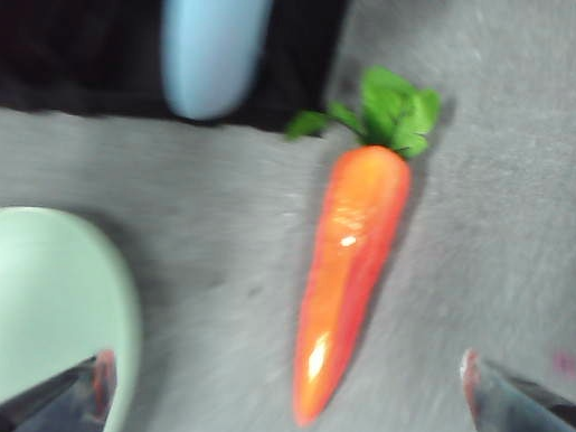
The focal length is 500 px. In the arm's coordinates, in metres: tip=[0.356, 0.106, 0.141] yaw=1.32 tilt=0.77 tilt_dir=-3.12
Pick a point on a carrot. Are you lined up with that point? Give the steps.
Carrot: at (351, 257)
Going straight down, the gripper lands at: (354, 410)
Error right in the image ~ 0.005 m
Error up in the image ~ 0.067 m
Image right, in the arm's axes = (cos(yaw), sin(yaw)) = (cos(1.32), sin(1.32)) = (0.248, 0.969)
Image up, in the arm's axes = (-sin(yaw), cos(yaw)) = (-0.969, 0.248)
Move = error right * image right + error up * image up = 0.005 * (0.248, 0.969) + 0.067 * (-0.969, 0.248) = (-0.064, 0.021) m
New position = tip + move = (0.356, 0.106) + (-0.064, 0.021) = (0.292, 0.127) m
Length of the move = sqrt((-0.064)**2 + 0.021**2) = 0.067 m
Lined up (within 0.02 m)? 0.067 >= 0.02, so no
